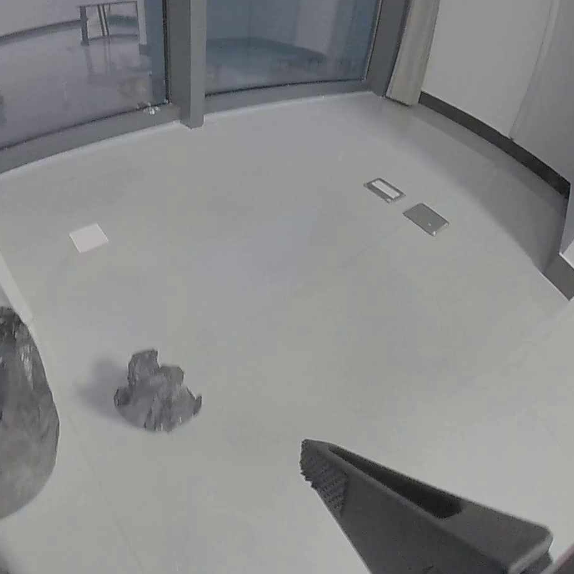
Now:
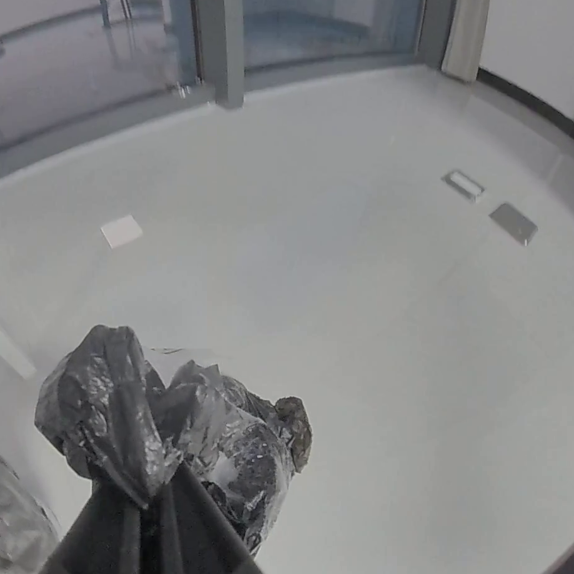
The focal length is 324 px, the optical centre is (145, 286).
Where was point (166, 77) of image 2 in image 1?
[138, 96]
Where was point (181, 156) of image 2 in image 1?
[148, 163]
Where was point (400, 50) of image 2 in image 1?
[349, 77]
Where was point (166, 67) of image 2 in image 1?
[138, 85]
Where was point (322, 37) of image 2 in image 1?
[276, 66]
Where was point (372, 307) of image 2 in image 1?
[292, 274]
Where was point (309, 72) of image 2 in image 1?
[263, 96]
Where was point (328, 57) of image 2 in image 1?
[281, 82]
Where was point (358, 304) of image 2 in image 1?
[280, 272]
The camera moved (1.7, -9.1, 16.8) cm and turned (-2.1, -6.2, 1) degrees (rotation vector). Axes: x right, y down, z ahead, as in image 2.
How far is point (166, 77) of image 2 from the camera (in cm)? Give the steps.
Match in image 1: (138, 96)
Lens distortion: too large to triangulate
Estimated depth ≈ 97.9 cm
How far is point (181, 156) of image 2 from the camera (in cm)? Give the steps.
Match in image 1: (148, 163)
Lens distortion: small
With the camera's turn undone = (148, 163) rotated by (2.1, 6.2, -1) degrees = (181, 148)
Parallax in y = 148 − 156 = -8 px, too small to triangulate
Estimated depth ≈ 84.0 cm
